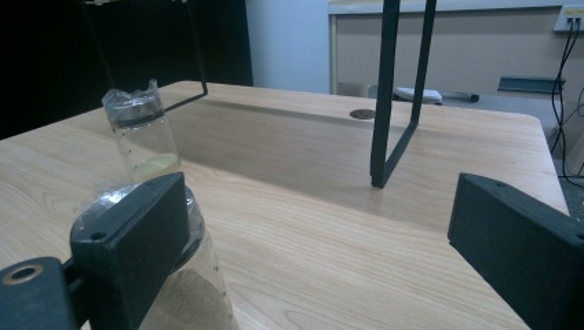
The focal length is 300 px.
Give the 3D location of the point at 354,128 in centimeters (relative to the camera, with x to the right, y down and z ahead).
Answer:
(10.4, -6.1, 49.8)

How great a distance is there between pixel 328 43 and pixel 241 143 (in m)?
1.437

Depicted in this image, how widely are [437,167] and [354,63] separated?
144.8 centimetres

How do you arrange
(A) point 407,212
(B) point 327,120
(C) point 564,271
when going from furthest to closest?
(B) point 327,120, (A) point 407,212, (C) point 564,271

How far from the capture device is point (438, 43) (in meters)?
1.383

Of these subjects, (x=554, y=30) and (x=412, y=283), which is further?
(x=554, y=30)

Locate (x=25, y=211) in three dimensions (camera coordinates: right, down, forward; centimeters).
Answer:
(-30.4, 5.2, 34.0)

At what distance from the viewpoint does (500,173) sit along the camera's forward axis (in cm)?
36.2

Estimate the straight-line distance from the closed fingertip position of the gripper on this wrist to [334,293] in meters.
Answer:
0.148

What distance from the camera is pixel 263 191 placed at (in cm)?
35.1

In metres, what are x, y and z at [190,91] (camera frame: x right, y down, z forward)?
(-0.265, -0.195, 0.786)

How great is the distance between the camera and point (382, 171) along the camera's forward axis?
336 millimetres

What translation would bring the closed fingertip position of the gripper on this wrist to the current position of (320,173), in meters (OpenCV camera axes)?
(0.027, 0.004, 0.266)

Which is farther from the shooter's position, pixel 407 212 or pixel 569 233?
pixel 407 212

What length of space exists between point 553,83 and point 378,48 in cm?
76.1

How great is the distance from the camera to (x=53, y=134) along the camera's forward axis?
1.896 ft

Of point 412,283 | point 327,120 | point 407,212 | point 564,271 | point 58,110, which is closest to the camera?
point 564,271

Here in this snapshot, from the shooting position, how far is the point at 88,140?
1.715 feet

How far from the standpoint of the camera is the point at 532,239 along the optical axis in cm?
6.7

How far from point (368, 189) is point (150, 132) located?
25.3 cm

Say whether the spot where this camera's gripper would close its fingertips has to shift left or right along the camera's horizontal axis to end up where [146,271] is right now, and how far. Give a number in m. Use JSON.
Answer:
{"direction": "left", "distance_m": 0.041}

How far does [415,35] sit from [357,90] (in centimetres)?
69.3

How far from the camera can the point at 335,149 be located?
0.436 metres

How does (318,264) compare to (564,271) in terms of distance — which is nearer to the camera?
(564,271)

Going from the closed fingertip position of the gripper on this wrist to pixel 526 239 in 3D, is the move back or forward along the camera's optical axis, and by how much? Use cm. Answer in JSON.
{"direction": "back", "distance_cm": 4.4}

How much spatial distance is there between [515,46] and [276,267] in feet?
4.774

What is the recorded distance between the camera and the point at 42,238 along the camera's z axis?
0.292 meters
